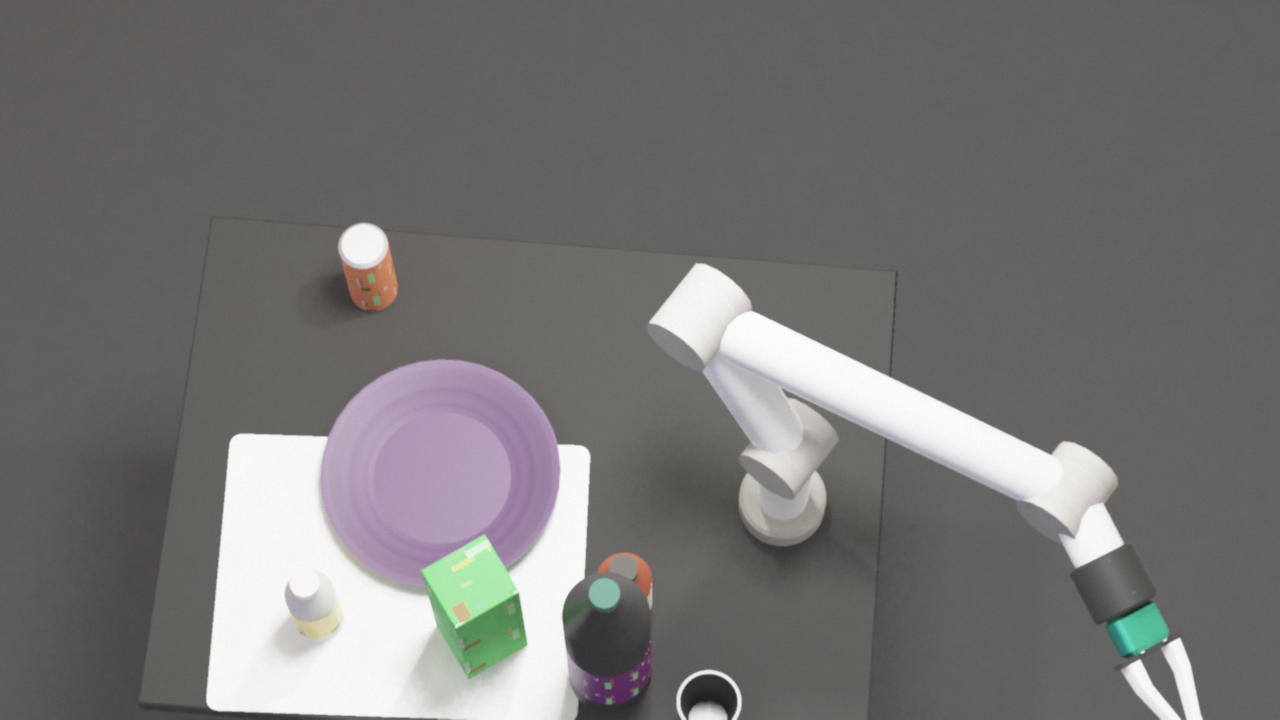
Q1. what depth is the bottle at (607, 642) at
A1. ~2.90 m

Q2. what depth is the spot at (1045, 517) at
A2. ~2.95 m

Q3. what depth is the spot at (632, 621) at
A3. ~2.90 m

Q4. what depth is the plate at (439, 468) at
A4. ~3.22 m

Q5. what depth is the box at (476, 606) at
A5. ~2.96 m

